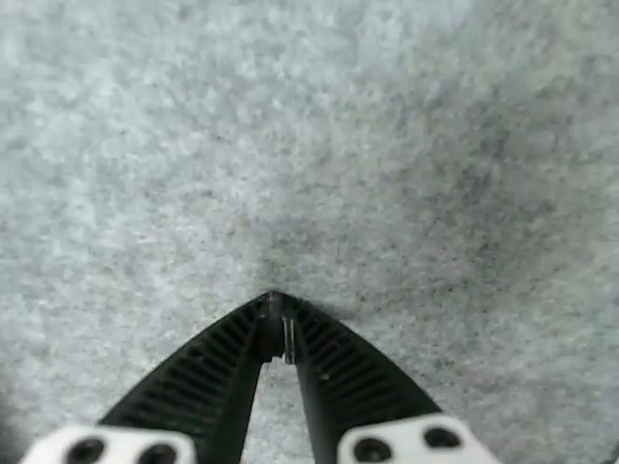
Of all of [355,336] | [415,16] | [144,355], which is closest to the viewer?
[415,16]

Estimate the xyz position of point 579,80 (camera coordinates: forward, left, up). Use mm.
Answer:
(87, -56, 29)

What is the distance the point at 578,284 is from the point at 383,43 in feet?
0.255

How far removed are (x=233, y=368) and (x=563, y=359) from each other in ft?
0.303

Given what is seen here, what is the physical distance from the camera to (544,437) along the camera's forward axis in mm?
139

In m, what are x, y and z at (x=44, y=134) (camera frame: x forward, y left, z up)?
(0.096, 0.056, 0.020)

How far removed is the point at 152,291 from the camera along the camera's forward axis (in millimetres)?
116

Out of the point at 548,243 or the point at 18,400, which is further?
the point at 18,400

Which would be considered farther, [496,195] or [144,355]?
[144,355]

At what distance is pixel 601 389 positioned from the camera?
0.128 metres

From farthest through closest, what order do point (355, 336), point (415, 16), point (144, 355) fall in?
point (144, 355) → point (355, 336) → point (415, 16)

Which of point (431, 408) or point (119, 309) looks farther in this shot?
point (119, 309)

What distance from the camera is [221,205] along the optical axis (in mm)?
103

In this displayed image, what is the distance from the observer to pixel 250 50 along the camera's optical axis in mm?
86

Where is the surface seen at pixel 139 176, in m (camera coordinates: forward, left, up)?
(0.100, 0.036, 0.012)

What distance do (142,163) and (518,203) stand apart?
0.085 metres

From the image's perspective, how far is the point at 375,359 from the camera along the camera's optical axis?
0.313 ft

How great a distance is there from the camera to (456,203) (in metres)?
0.101

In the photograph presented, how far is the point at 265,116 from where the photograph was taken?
0.304 feet

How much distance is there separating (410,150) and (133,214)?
6.6 cm

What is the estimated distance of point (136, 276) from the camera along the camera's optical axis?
11.4cm

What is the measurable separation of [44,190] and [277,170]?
2.15 inches

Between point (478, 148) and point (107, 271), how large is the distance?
0.094m
